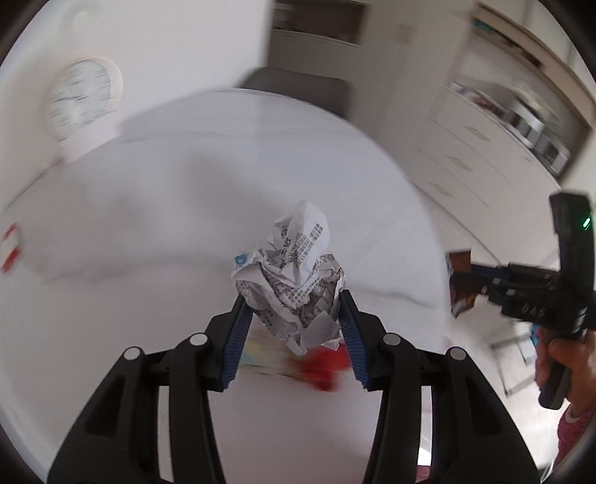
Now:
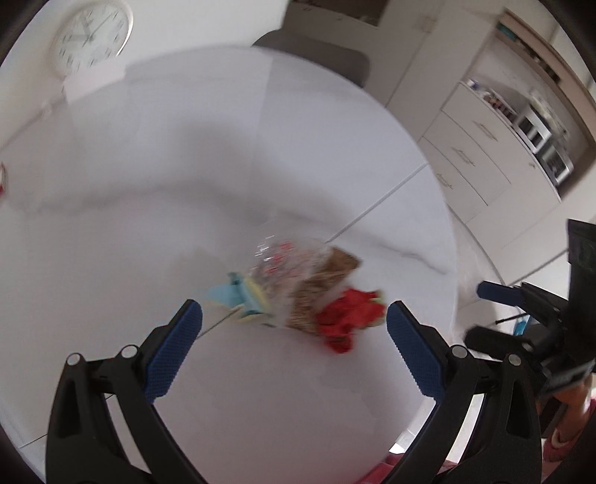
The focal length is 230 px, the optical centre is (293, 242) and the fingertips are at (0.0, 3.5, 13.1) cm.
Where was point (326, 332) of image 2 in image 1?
[312, 377]
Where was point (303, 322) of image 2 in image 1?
[293, 369]
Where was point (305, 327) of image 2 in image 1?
[295, 374]
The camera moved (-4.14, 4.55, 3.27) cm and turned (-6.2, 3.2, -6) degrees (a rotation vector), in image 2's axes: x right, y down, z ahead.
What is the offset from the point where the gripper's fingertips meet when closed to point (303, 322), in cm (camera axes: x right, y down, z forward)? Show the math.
Same point in image 1: (293, 369)
Lens distortion: too large to triangulate
Depth ≈ 21.5 cm
Right of the camera ≈ 1.0 cm
Down from the camera ≈ 7.8 cm
Offset = (right, down, depth) − fingertips = (1.0, 7.8, 21.5) − (0.0, 3.5, 13.1) = (1.0, 4.3, 8.4) cm
Would the fingertips close on that exact spot? no
